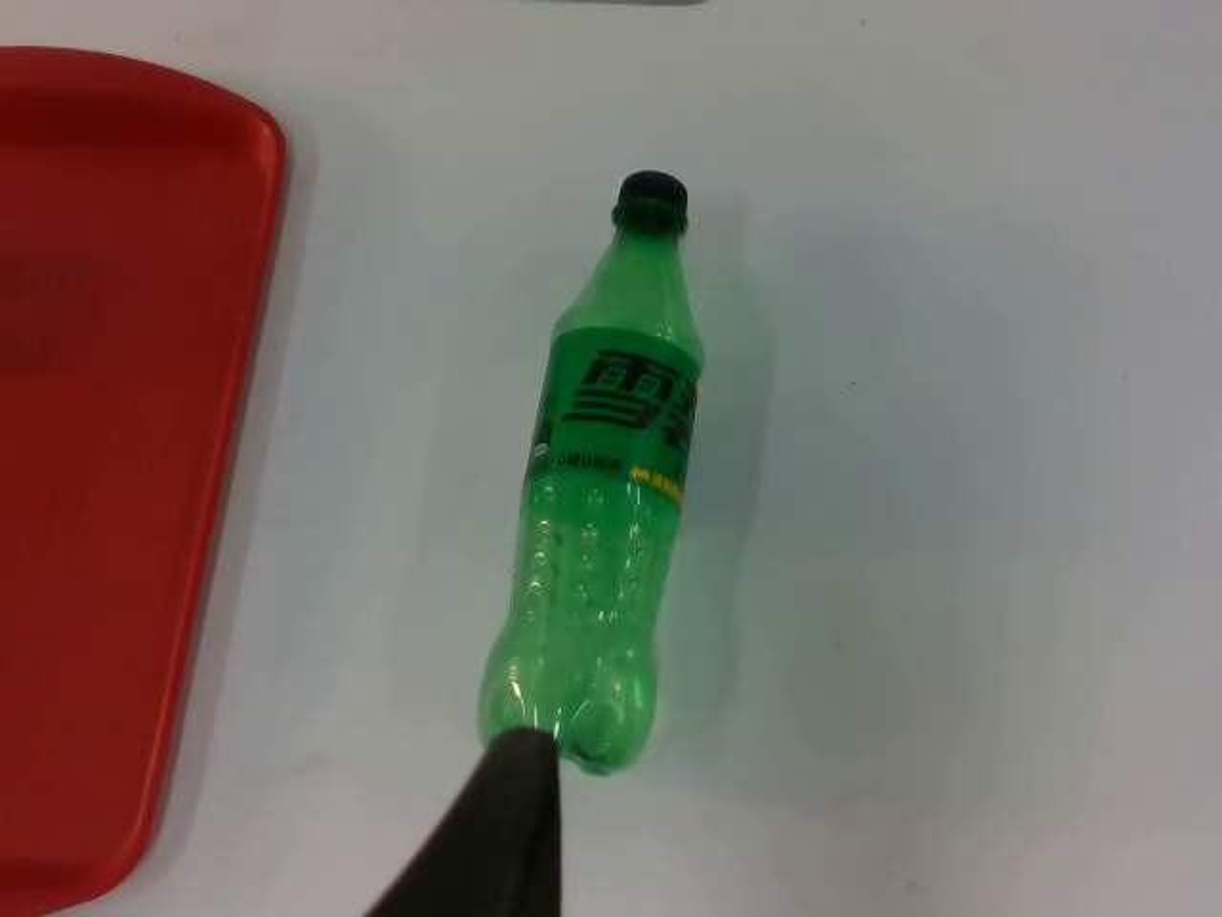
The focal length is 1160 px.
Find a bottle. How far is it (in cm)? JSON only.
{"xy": [569, 673], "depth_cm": 39.7}
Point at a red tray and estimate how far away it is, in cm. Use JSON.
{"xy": [142, 172], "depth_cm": 54.8}
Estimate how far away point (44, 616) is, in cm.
47.0
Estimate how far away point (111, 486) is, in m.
0.489
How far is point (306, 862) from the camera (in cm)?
43.1
